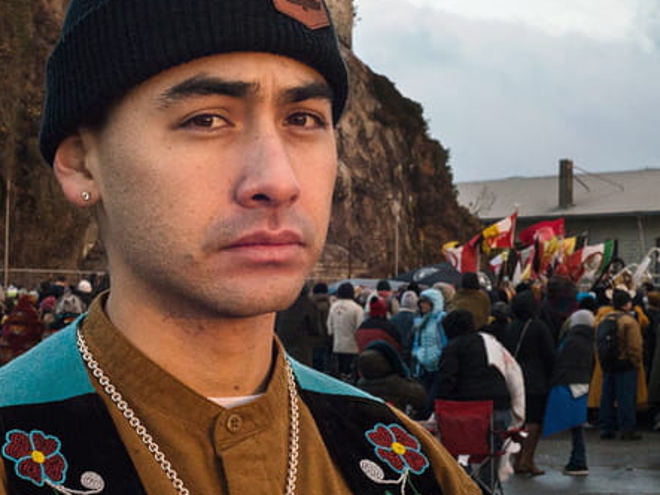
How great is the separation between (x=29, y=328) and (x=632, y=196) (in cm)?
6094

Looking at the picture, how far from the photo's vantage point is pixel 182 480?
2.00 m

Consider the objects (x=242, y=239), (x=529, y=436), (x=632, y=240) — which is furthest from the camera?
(x=632, y=240)

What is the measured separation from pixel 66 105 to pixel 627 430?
18.8 meters

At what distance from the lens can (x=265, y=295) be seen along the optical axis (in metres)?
2.02

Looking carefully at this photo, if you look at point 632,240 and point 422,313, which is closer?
point 422,313

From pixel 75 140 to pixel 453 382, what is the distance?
10603mm

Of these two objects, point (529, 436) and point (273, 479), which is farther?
point (529, 436)

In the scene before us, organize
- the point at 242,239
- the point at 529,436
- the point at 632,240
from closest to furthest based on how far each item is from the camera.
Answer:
the point at 242,239
the point at 529,436
the point at 632,240

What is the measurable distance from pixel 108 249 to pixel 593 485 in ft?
43.6

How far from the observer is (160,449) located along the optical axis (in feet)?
6.62

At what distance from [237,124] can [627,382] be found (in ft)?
61.0

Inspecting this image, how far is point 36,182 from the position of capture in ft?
157

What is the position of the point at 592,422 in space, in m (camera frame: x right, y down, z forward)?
(3.66, 2.45, 21.86)

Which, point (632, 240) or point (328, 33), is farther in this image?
point (632, 240)

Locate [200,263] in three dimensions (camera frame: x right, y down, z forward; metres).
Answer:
(-0.17, 0.02, 2.02)

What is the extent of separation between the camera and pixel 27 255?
1857 inches

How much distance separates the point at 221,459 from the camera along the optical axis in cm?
203

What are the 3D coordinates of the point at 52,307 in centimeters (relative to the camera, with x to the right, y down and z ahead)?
(-443, 96, 2449)

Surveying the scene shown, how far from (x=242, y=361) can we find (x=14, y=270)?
4380 cm

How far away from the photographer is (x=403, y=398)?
1181cm

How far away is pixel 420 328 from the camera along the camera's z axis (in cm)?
1799

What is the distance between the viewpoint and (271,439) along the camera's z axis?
6.84 feet
